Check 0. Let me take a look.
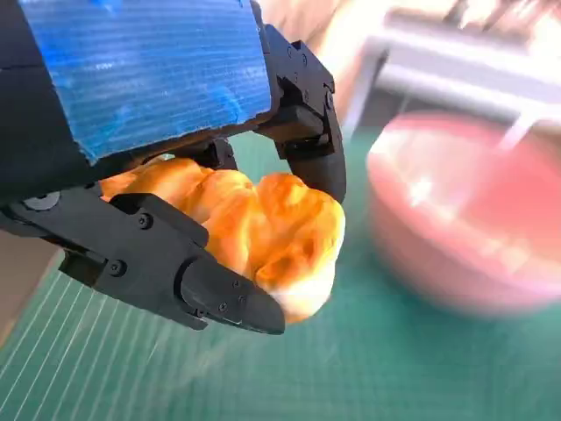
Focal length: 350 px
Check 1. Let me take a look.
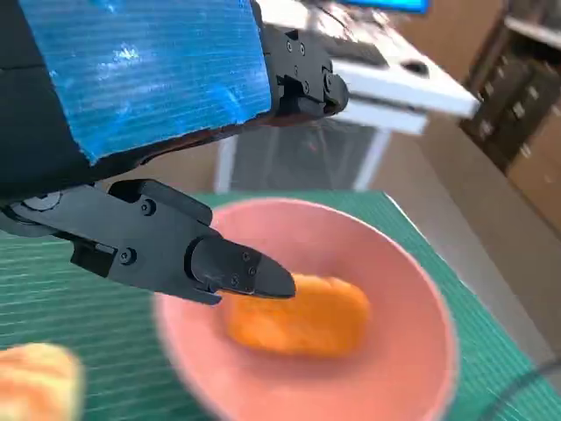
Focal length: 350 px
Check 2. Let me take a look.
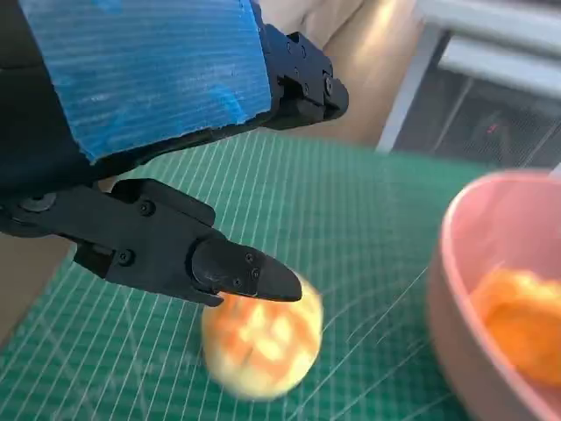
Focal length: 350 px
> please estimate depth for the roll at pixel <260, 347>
7.2 in
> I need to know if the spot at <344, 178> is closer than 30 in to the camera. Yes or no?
Yes
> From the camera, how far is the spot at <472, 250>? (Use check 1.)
66.6 in
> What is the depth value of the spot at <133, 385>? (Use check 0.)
8.2 in
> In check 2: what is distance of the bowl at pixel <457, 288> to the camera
6.2 in
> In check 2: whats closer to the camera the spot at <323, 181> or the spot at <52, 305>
The spot at <52, 305>
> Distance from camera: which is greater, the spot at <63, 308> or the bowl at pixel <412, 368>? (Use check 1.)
The spot at <63, 308>
